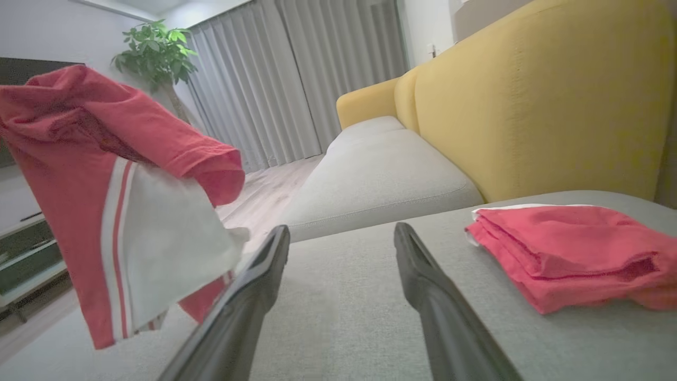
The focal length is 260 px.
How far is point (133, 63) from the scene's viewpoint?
272.5 centimetres

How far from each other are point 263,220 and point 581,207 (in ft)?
5.785

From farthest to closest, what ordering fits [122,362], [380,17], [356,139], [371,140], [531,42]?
[380,17]
[356,139]
[371,140]
[531,42]
[122,362]

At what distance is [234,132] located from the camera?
12.817 ft

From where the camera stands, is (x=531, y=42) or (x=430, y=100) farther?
(x=430, y=100)

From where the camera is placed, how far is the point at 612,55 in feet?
1.354

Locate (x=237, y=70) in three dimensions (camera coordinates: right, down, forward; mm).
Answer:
(-1389, -1946, 3554)

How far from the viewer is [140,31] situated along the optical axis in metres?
2.673

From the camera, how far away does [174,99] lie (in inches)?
124.05

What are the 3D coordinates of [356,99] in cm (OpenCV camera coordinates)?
(18.8, -119.3, 275.4)

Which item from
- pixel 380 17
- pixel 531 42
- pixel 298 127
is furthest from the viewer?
pixel 298 127

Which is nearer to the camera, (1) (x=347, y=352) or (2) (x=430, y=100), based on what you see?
(1) (x=347, y=352)

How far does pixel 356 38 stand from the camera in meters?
3.294

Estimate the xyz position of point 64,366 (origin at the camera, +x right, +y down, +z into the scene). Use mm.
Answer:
(-379, 214, 336)

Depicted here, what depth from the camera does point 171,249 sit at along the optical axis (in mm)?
242

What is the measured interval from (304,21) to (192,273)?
3.913 metres

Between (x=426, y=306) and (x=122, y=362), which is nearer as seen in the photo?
(x=426, y=306)

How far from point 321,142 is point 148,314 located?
3792mm

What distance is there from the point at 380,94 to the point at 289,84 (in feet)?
5.048

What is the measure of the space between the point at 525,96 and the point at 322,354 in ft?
1.788

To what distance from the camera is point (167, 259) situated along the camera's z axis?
24.0 centimetres

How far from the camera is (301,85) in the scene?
140.46 inches

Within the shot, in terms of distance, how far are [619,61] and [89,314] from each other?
802mm
